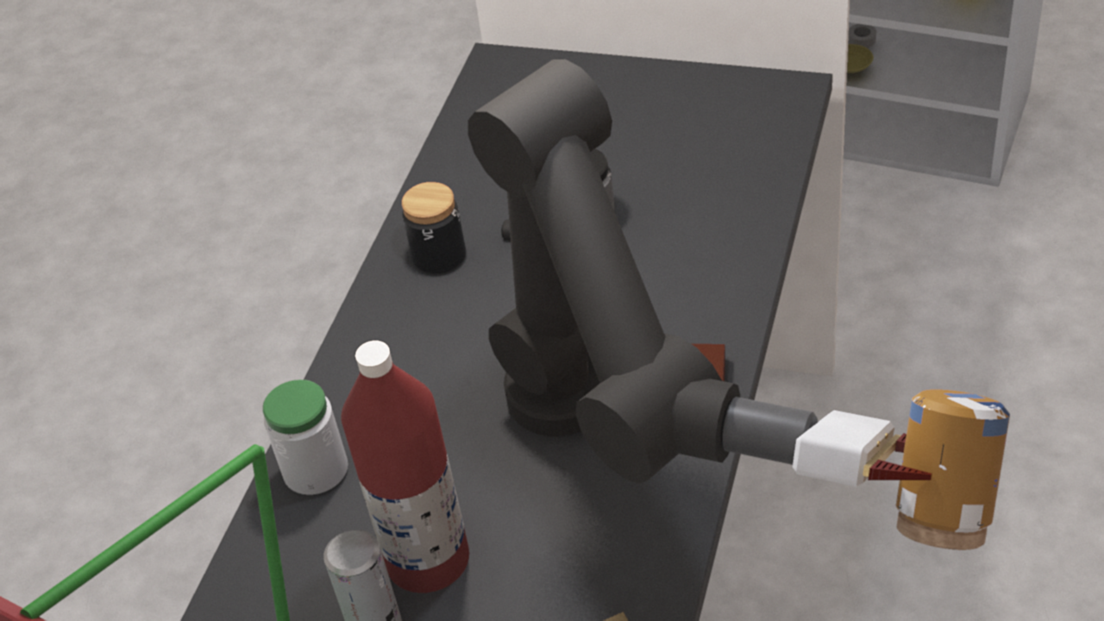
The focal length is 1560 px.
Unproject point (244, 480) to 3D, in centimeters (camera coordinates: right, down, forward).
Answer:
(-50.8, 28.2, 258.3)

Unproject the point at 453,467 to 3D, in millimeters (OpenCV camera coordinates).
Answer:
(-107, 171, 1695)

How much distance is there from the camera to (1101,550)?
2.321 meters

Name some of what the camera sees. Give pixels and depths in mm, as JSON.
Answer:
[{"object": "jar", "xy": [304, 436], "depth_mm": 1617}]

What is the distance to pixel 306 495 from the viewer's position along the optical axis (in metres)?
1.689

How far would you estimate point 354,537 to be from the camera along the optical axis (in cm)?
147.4

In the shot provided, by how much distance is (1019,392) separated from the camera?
100.35 inches

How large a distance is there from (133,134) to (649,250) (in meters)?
1.719

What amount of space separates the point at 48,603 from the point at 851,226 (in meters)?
1.987

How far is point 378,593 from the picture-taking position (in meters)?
1.484

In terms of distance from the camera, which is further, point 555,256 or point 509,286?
point 509,286

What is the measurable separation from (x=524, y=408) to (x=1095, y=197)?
1.569m

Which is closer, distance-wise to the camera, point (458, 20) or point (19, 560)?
point (19, 560)

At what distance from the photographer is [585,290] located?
1.375 metres

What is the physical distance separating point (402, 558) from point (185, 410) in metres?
1.262

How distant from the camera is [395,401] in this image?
4.625 feet

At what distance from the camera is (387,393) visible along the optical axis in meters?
1.405

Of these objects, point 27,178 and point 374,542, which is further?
point 27,178
